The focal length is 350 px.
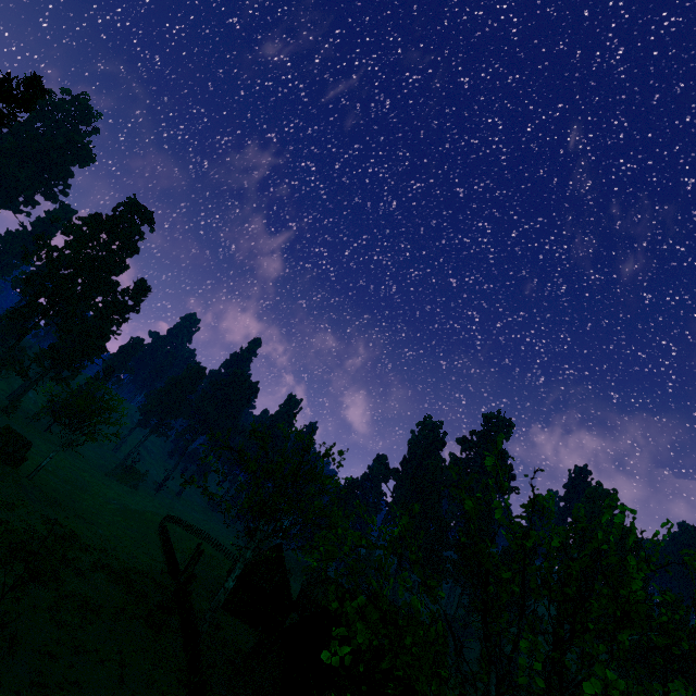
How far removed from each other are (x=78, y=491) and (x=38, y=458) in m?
6.89

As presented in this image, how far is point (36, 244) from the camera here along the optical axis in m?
60.4

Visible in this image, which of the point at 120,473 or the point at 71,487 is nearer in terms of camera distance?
the point at 71,487

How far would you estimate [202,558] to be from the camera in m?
54.2

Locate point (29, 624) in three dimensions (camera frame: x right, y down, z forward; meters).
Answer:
(-16.17, 14.07, 17.69)

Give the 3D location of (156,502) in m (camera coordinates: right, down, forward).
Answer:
(-39.23, 31.67, 71.12)

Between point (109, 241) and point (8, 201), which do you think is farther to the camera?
point (8, 201)

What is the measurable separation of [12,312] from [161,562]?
52415 mm

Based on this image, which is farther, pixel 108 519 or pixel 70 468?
pixel 70 468

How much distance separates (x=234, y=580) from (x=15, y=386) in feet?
285

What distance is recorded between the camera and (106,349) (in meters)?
66.2

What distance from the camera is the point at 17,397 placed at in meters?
60.1

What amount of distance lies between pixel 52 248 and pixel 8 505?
183ft

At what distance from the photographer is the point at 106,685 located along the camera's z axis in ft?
55.8

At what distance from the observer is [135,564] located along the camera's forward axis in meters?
31.0

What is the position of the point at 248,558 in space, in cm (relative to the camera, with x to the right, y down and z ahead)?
(-754, 1594, 2636)

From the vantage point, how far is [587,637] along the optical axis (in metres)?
6.52

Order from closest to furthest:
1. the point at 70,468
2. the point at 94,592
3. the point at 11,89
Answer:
the point at 94,592
the point at 11,89
the point at 70,468

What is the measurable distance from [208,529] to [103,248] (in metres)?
61.3

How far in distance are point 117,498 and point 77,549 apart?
32186mm

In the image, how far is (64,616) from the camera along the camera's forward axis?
1952 centimetres

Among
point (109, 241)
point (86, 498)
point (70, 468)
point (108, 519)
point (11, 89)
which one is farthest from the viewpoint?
point (109, 241)

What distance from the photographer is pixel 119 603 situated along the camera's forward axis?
23.4 m
